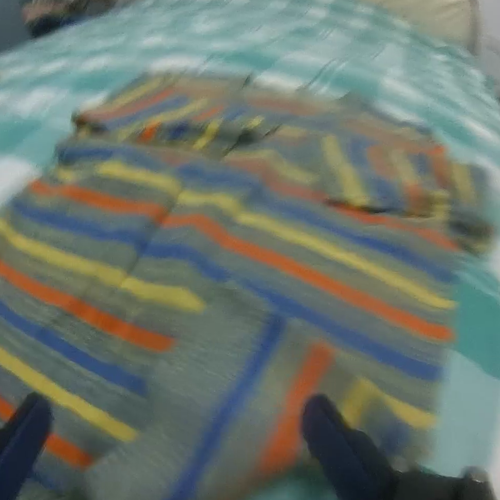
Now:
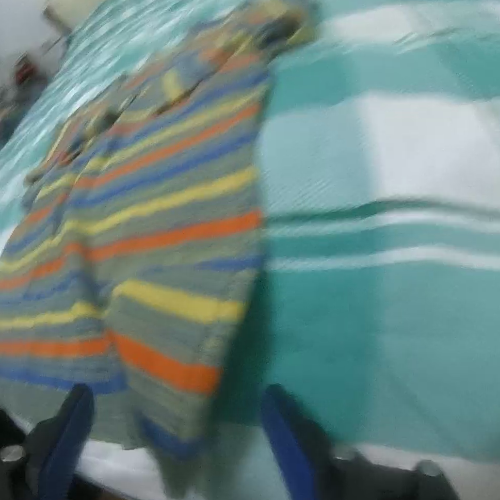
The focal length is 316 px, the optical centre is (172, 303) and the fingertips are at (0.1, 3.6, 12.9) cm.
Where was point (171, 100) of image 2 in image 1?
[351, 202]
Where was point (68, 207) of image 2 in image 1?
[181, 252]
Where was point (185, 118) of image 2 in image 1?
[370, 253]
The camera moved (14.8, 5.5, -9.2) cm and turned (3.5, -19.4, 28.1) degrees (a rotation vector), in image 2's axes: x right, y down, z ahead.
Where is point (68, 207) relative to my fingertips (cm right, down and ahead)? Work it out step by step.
In image 1: (181, 252)
Lens distortion: significant, but it mostly cancels in the depth
Without the rotation = (181, 252) rotated by (-3.5, 19.4, -28.1) degrees = (266, 244)
Disparity in x = 266 - 68 = 198 px
Pixels from centre = 266 - 172 = 94 px
Depth = (focal length · move right - pixels from centre · move ahead) / disparity = (316 · 14.8 - 94 · (-9.2)) / 198 = (4676.8 - (-864.8)) / 198 = 5541.6 / 198 = 28.0 cm
Right of the camera ≈ -10.0 cm
Down from the camera ≈ -9.2 cm
From the fingertips = (right, down, depth) - fingertips = (-10.0, -9.2, 28.0) - (0.1, 3.6, 12.9) = (-10.1, -12.8, 15.1) cm
Between the fingers? no
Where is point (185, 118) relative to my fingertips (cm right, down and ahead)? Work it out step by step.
In image 1: (370, 253)
Lens distortion: too large to triangulate
Depth by eye ≈ 22.6 cm
Right of the camera ≈ 1.0 cm
Down from the camera ≈ -15.2 cm
From the fingertips = (right, down, depth) - fingertips = (1.0, -15.2, 22.6) - (0.1, 3.6, 12.9) = (0.9, -18.8, 9.7) cm
Between the fingers? no
